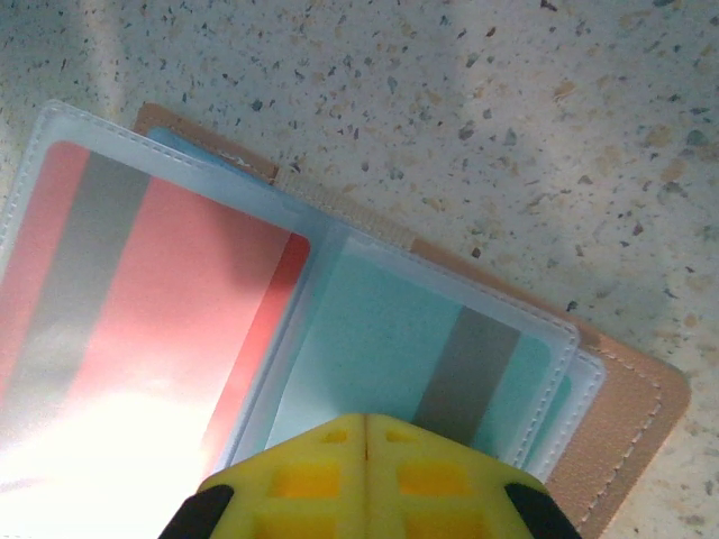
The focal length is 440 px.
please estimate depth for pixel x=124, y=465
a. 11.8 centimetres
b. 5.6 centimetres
a
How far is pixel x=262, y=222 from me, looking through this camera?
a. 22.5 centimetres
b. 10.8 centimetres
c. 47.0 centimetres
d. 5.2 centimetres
b
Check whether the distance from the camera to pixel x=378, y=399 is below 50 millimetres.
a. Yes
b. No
b
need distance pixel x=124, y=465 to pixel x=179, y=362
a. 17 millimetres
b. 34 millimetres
b
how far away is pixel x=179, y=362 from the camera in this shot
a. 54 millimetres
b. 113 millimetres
b
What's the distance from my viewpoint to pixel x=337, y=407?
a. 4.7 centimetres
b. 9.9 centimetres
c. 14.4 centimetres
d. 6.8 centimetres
b
